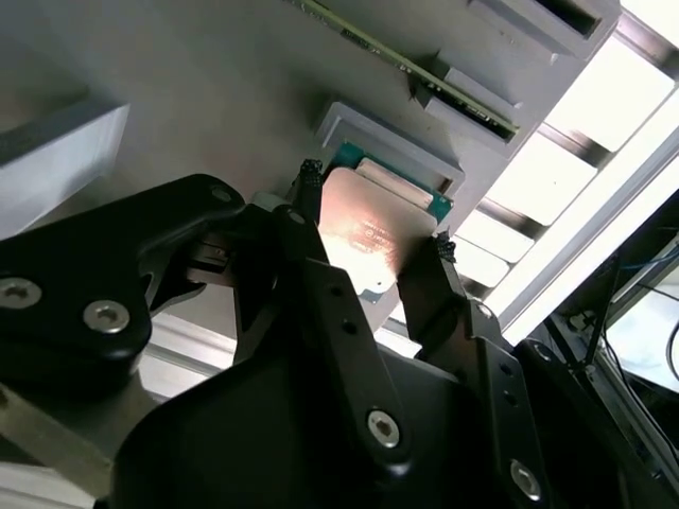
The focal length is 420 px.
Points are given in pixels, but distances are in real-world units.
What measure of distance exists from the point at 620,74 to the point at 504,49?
0.049 meters

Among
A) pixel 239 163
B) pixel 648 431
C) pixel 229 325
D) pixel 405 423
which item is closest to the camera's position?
pixel 405 423

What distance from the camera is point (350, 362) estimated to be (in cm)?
7.1

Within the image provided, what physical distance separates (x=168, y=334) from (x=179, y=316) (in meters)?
0.023

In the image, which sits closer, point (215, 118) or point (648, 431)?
point (215, 118)

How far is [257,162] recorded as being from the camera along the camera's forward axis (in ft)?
0.559

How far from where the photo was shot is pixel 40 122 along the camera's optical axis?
12.8 centimetres

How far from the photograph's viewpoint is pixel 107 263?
0.238 ft

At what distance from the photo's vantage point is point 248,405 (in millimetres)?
64

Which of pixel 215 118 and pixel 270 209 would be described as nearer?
pixel 270 209

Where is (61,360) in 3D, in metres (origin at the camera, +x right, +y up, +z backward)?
(-0.038, -0.015, -0.057)

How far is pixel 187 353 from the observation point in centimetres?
23.9

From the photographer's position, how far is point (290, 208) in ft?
0.375

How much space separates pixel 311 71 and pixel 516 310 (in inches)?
6.12

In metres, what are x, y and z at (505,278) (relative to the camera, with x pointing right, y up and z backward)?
(0.084, -0.013, -0.209)

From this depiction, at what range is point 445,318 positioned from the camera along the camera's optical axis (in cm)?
12.6

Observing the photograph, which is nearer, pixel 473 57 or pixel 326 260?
pixel 326 260

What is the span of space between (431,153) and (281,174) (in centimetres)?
6.0

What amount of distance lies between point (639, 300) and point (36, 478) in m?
1.297

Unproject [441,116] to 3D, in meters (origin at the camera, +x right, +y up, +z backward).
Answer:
(0.034, 0.045, -0.139)

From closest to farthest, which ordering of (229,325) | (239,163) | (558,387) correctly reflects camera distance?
(558,387), (239,163), (229,325)

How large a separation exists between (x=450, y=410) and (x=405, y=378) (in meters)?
0.010

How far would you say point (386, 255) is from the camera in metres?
0.152
